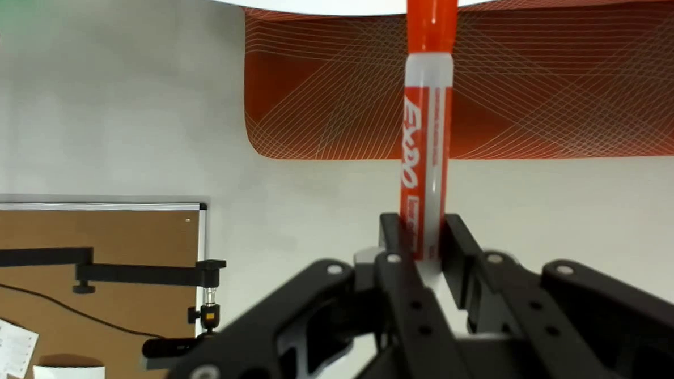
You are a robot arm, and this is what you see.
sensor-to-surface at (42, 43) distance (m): 1.3
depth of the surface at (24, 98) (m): 1.3
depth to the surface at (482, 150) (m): 1.0
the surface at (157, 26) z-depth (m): 1.2
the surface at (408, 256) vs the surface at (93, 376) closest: surface at (408, 256)
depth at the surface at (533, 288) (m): 0.1
